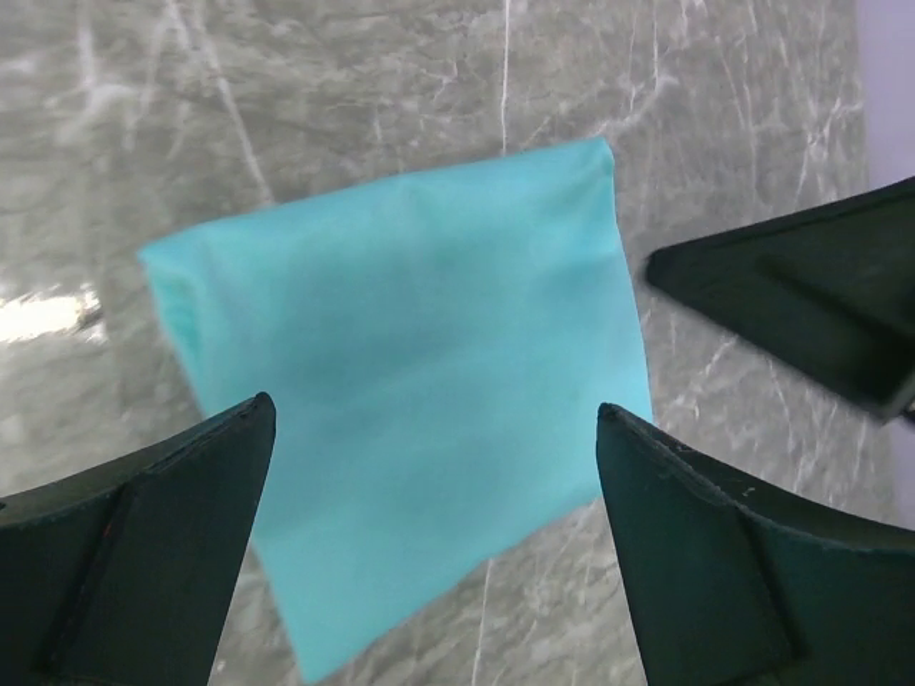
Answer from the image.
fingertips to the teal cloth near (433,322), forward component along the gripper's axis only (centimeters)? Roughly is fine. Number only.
10
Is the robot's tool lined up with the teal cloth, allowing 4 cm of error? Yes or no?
No
